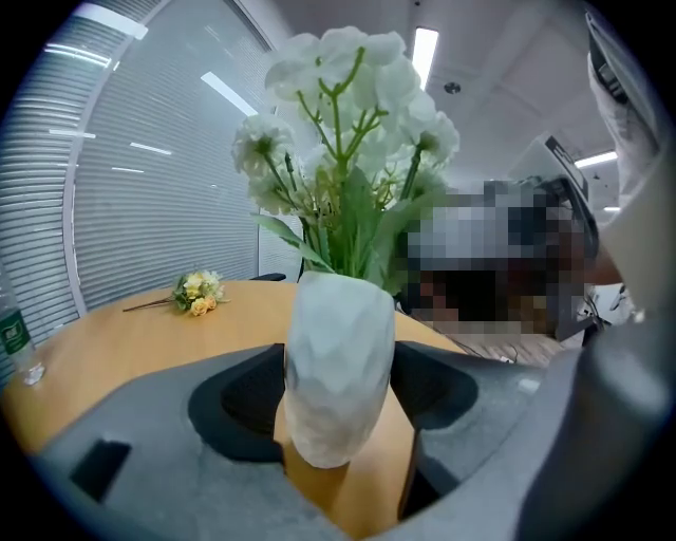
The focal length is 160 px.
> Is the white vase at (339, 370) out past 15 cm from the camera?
no
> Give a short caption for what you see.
Gripper around a flower vase
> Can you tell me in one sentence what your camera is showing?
My gripper is around a vase of artificial-looking flowers at a round table in an office, with a loose flower stem and a plastic bottle also on the table.
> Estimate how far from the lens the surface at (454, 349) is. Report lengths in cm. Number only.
29.3
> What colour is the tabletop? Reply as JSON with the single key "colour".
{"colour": "light brown"}
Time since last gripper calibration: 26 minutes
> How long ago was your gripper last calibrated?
My gripper was last calibrated 26 minutes ago.
